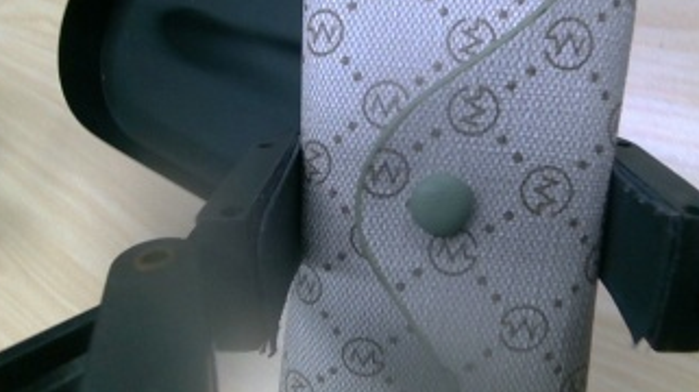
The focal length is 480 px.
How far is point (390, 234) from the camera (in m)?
0.081
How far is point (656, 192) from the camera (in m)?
0.073
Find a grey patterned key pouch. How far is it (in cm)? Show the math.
Position in the image: (464, 64)
Edge pixels: (305, 160), (605, 178)
Apparent size = sqrt((605 - 305)^2 + (178 - 160)^2) = 301 px
Real size ≈ 5.1 cm
Distance = focal length * real size / apparent size = 480 * 5.1 / 301 = 8.1 cm
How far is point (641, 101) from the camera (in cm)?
19.8
